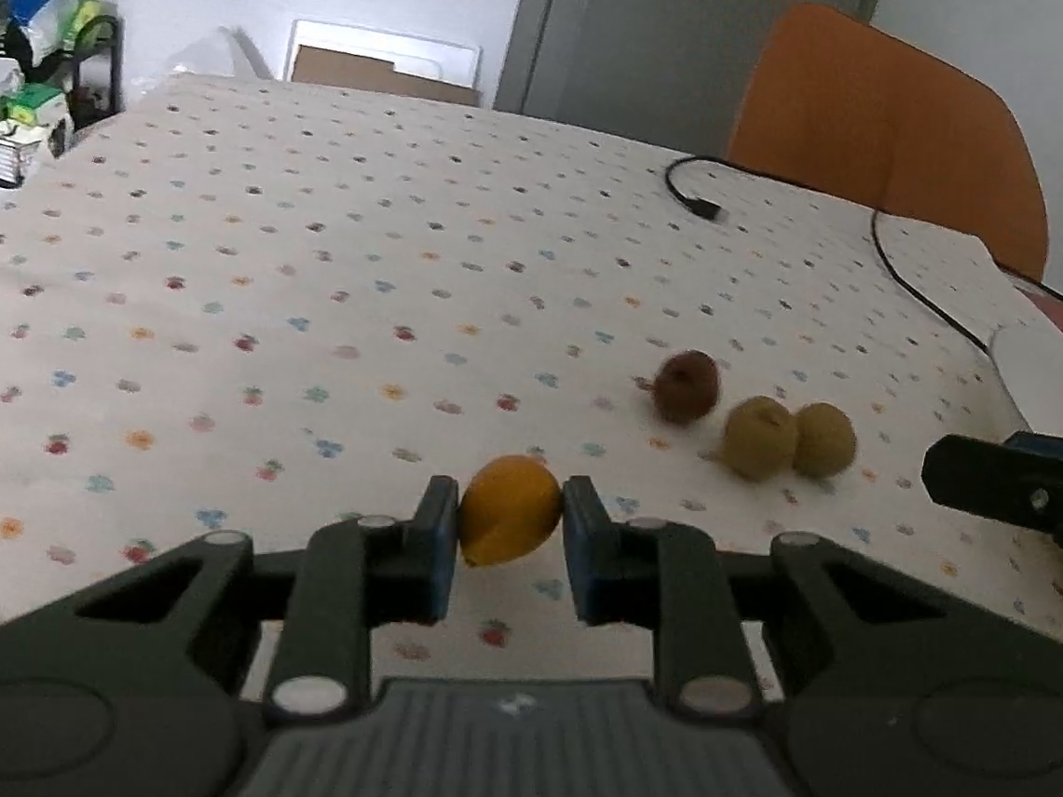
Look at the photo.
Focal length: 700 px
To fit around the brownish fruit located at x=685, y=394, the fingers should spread 23 mm.
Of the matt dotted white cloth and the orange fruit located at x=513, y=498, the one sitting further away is the matt dotted white cloth.
